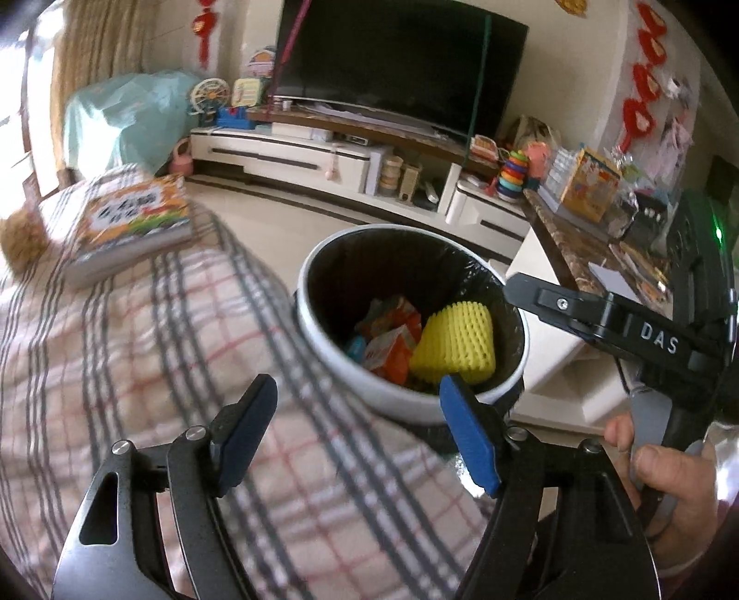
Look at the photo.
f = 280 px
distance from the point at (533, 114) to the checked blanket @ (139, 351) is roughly 169.1 cm
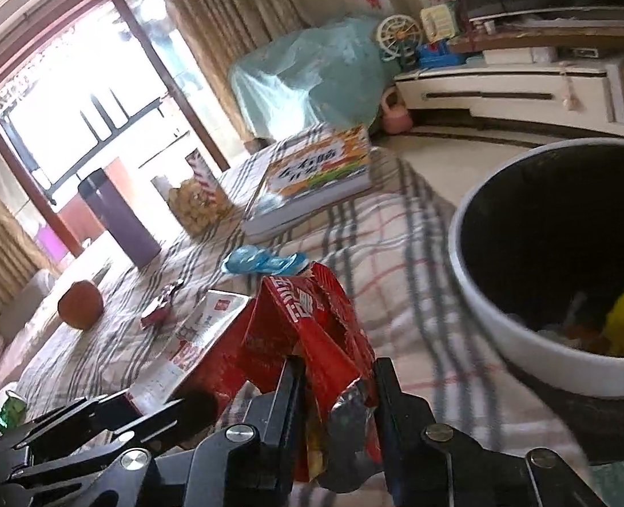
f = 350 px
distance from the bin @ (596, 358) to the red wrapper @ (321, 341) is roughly 10.8 cm
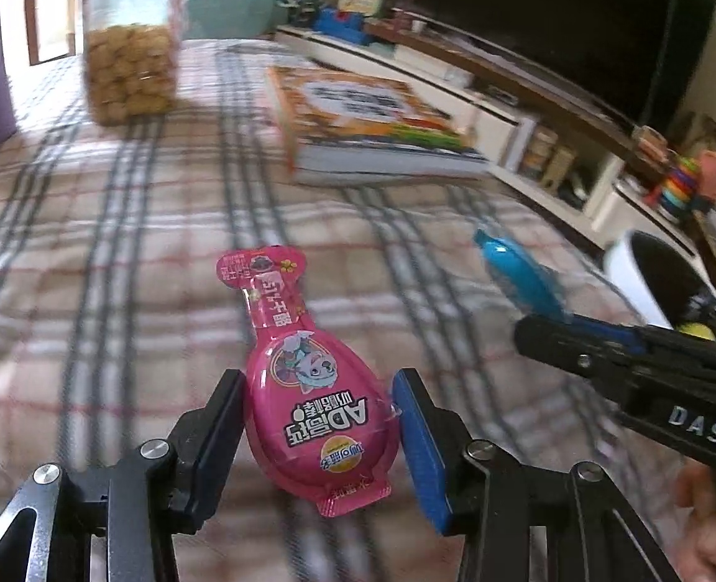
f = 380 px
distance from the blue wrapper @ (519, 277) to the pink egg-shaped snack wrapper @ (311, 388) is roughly 10.3 cm
